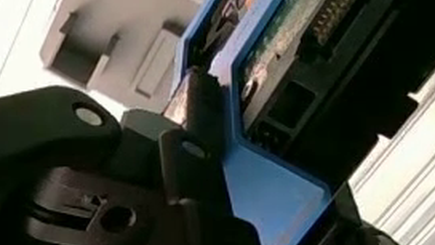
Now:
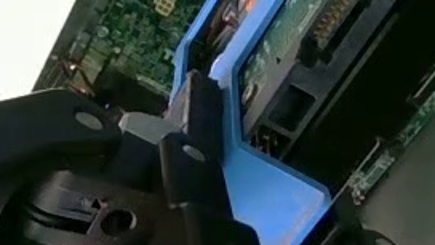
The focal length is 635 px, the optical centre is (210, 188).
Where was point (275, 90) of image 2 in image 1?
moved
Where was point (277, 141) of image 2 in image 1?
moved
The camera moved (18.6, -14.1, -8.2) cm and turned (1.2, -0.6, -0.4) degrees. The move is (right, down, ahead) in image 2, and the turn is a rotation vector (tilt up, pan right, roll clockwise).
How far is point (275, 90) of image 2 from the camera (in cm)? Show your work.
Match in image 1: it moved, so can't triangulate
Depth by eye ≈ 13.2 cm
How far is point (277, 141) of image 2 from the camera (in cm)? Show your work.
Match in image 1: it moved, so can't triangulate
Depth by eye ≈ 13.7 cm
